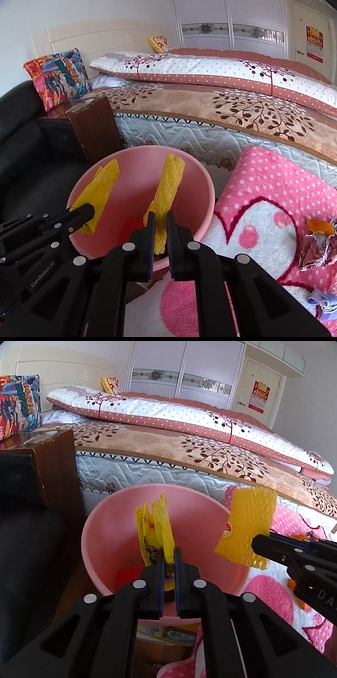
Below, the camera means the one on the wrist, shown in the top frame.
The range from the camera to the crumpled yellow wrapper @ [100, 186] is 17.4 cm.
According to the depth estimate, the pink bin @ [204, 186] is 22.0 cm from the camera.
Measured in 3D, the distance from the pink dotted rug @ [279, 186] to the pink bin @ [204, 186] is 13.6 cm.
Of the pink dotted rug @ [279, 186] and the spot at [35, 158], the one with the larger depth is the spot at [35, 158].
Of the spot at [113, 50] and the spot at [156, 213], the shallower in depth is the spot at [156, 213].
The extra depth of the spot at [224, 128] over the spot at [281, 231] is 27.2 cm.
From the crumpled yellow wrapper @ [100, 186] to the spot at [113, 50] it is 137.6 cm.
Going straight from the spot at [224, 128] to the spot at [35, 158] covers 90.0 cm.
